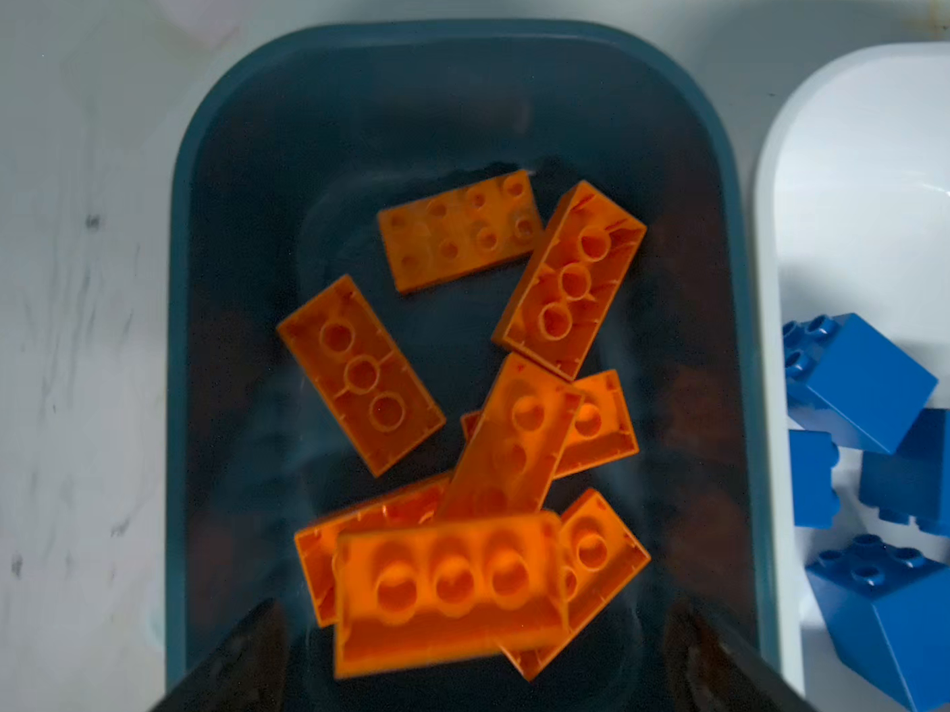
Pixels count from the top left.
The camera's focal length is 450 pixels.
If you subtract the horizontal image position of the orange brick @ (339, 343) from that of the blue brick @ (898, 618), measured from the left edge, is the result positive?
Yes.

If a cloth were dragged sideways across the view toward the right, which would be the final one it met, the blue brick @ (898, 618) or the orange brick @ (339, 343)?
The blue brick.

